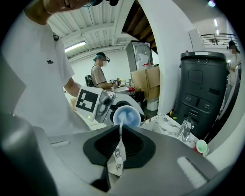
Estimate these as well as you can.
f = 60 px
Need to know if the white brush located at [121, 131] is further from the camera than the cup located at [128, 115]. no
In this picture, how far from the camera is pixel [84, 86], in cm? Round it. About 14 centimeters.
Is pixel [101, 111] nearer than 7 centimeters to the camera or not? no
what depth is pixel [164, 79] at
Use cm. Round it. Approximately 63 centimeters.
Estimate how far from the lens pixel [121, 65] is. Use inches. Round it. The depth is 118 inches.
